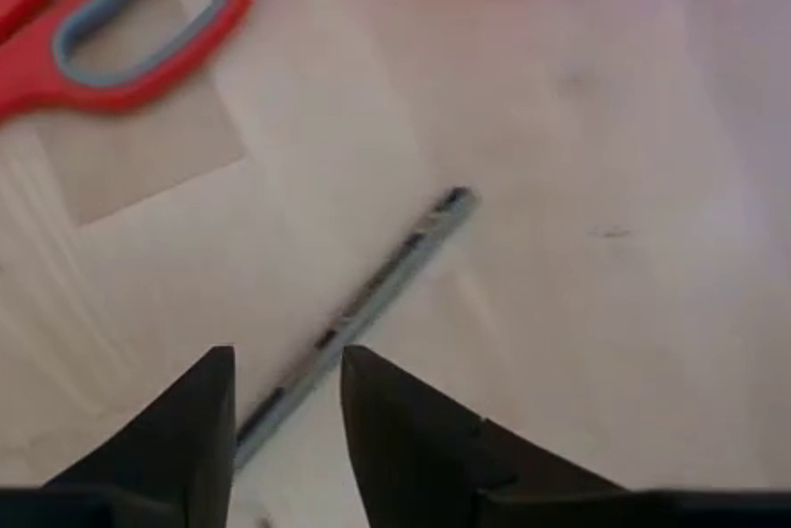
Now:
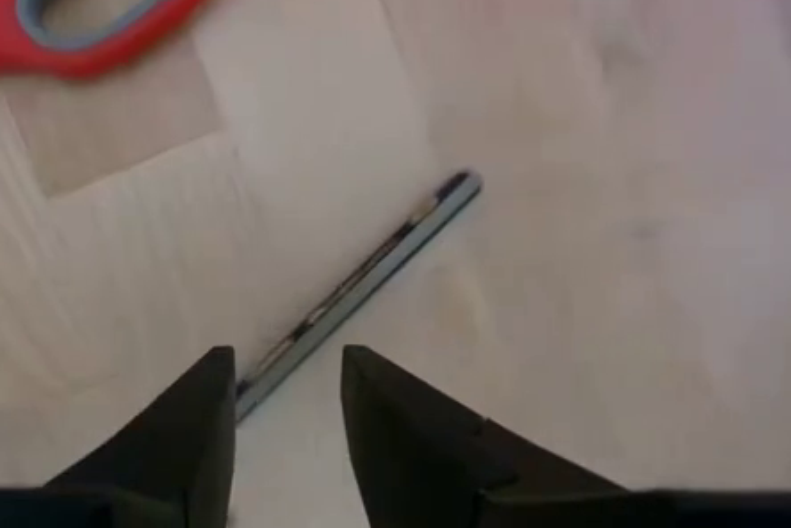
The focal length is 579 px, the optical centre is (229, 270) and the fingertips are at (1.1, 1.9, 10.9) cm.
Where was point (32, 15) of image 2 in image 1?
[64, 57]
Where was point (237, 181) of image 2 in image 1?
[257, 202]
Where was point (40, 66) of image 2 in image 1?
[72, 103]
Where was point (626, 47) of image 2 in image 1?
[587, 78]
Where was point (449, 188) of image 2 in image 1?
[452, 200]
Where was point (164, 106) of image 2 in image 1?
[186, 137]
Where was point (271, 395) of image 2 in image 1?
[296, 410]
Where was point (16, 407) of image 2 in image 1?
[51, 433]
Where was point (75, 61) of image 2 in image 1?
[108, 97]
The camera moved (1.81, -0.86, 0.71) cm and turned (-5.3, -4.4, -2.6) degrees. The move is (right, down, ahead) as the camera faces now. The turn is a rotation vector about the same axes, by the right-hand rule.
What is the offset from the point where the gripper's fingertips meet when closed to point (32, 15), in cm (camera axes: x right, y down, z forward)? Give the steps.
Same point in image 1: (64, 57)
Lens distortion: small
With the camera's turn undone = (64, 57) rotated by (5.3, 4.4, 2.6) degrees = (117, -8)
Shift in x = 117 - 32 = 85 px
Pixels from centre = 117 - 229 = -112 px
Depth = (focal length * move right - pixels from centre * move ahead) / shift = (579 * 1.81 - (-112) * 0.71) / 85 = (1047.99 - (-79.52)) / 85 = 1127.51 / 85 = 13.3 cm
Right of the camera = (x - centre x) * depth / focal length = (32 - 229) * 13.3 / 579 = -4.5 cm
Down from the camera = (y - centre y) * depth / focal length = (15 - 270) * 13.3 / 579 = -5.9 cm
From the fingertips = (right, down, depth) - fingertips = (-4.5, -5.9, 13.3) - (1.1, 1.9, 10.9) = (-5.6, -7.8, 2.4) cm
Between the fingers? no
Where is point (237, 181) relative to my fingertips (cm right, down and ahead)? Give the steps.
Same point in image 1: (257, 202)
Lens distortion: small
With the camera's turn undone = (257, 202) rotated by (5.3, 4.4, 2.6) degrees = (307, 149)
Shift in x = 307 - 237 = 70 px
Pixels from centre = 307 - 229 = 78 px
Depth = (focal length * move right - pixels from centre * move ahead) / shift = (579 * 1.81 - 78 * 0.71) / 70 = (1047.99 - 55.38) / 70 = 992.61 / 70 = 14.2 cm
Right of the camera = (x - centre x) * depth / focal length = (237 - 229) * 14.2 / 579 = 0.2 cm
Down from the camera = (y - centre y) * depth / focal length = (181 - 270) * 14.2 / 579 = -2.2 cm
From the fingertips = (right, down, depth) - fingertips = (0.2, -2.2, 14.2) - (1.1, 1.9, 10.9) = (-0.9, -4.1, 3.3) cm
Between the fingers? no
